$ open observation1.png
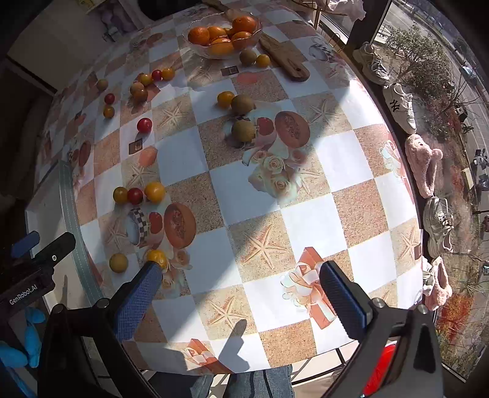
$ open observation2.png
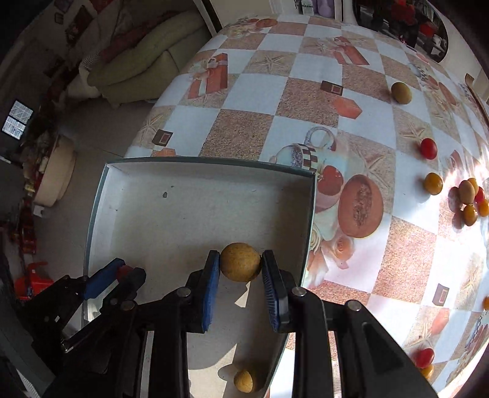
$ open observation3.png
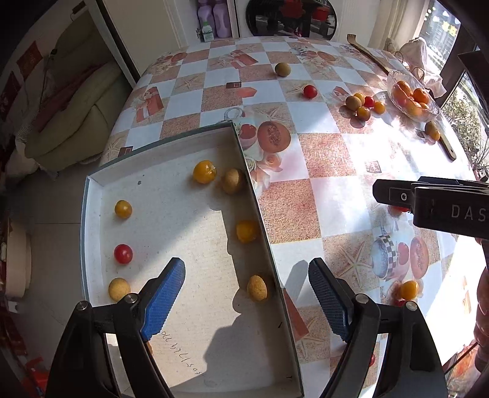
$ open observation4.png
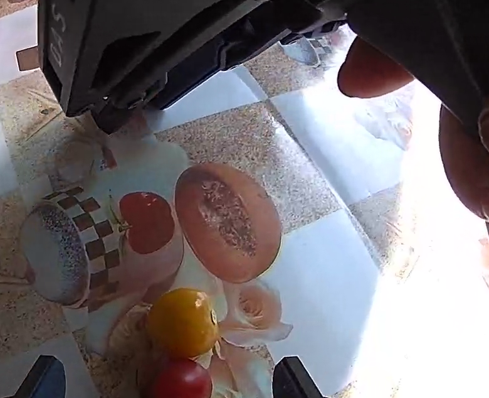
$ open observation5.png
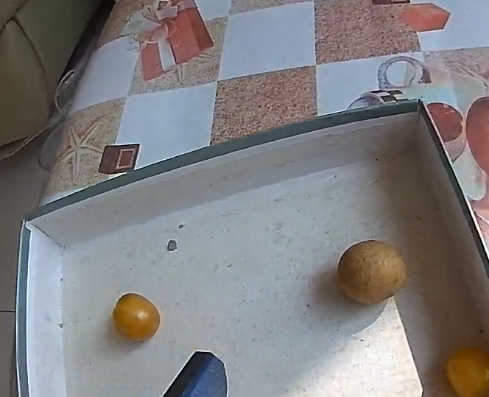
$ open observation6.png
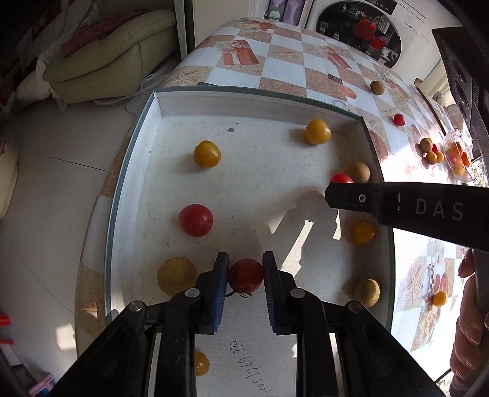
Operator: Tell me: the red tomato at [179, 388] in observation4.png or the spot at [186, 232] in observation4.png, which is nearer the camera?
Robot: the red tomato at [179, 388] in observation4.png
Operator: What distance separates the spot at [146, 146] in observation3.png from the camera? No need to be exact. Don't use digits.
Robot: nineteen centimetres
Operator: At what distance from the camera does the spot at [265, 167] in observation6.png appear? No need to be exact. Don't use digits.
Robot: sixteen centimetres
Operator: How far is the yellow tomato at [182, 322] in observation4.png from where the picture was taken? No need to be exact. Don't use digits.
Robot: twelve centimetres
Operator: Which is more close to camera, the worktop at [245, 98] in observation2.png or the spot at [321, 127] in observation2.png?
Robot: the spot at [321, 127] in observation2.png
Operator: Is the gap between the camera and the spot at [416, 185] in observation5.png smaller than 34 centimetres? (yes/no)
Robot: yes
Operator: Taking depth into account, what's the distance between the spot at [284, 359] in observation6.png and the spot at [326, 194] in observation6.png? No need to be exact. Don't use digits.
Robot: fourteen centimetres
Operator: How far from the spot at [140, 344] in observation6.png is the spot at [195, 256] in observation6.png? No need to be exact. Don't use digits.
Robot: nine centimetres
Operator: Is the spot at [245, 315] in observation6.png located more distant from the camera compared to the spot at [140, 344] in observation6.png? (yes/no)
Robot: yes
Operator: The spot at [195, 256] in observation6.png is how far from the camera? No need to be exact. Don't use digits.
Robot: thirteen centimetres
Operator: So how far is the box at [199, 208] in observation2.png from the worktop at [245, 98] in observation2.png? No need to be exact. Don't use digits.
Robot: thirteen centimetres
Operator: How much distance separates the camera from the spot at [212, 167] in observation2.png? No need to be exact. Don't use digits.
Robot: fourteen centimetres
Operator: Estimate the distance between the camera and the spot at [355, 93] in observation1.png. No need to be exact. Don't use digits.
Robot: nineteen centimetres
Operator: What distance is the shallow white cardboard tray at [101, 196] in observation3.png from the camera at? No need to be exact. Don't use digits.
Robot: twenty-one centimetres
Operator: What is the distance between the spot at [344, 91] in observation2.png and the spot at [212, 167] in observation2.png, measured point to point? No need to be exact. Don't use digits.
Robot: seventeen centimetres
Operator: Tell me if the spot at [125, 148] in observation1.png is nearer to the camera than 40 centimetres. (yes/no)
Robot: yes
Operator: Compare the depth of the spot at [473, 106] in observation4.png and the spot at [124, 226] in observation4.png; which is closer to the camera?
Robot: the spot at [473, 106] in observation4.png
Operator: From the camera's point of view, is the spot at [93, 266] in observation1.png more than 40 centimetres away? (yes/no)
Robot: no
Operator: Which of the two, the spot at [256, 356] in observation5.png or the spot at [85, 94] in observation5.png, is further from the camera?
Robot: the spot at [85, 94] in observation5.png
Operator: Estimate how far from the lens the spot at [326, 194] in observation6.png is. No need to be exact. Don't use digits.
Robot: thirteen centimetres
